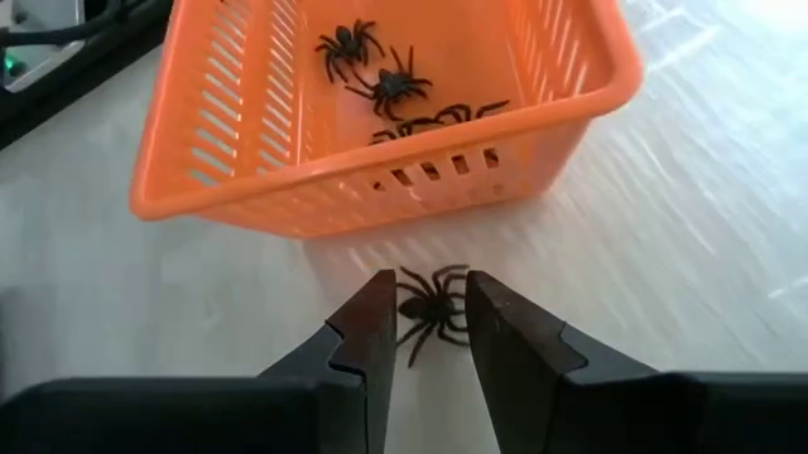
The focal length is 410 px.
Q: How much should the claw move across and up or down to aim at the orange slotted basket at 378,189? Roughly is fine.
A: 2 centimeters to the left / 3 centimeters up
Q: Is the small black plastic spider at 433,307 at a distance of less than 3 centimeters from the tips of the gripper fingers?
A: Yes
